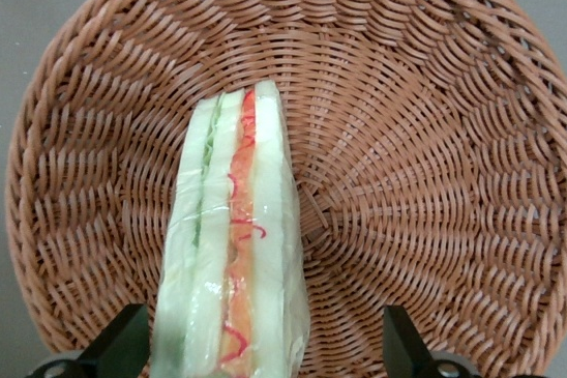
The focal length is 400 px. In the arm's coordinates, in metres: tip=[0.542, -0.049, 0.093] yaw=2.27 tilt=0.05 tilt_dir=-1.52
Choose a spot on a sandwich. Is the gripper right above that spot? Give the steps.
Sandwich: pixel (232, 251)
Where the gripper would land: (269, 311)
Error right in the picture: about -0.012 m
Error up in the picture: about 0.027 m
Picture right, in the arm's axes = (cos(yaw), sin(yaw)) = (cos(2.27), sin(2.27)) = (-0.644, 0.765)
Picture up, in the arm's axes = (-sin(yaw), cos(yaw)) = (-0.765, -0.644)
Move = error right * picture right + error up * picture up = -0.012 * (-0.644, 0.765) + 0.027 * (-0.765, -0.644) = (-0.013, -0.027) m
Goal = tip + move = (0.542, -0.049) + (-0.013, -0.027) = (0.529, -0.076) m
Length of the move = sqrt((-0.013)^2 + (-0.027)^2) = 0.030 m
Lined up (within 0.02 m)? 0.030 >= 0.02, so no
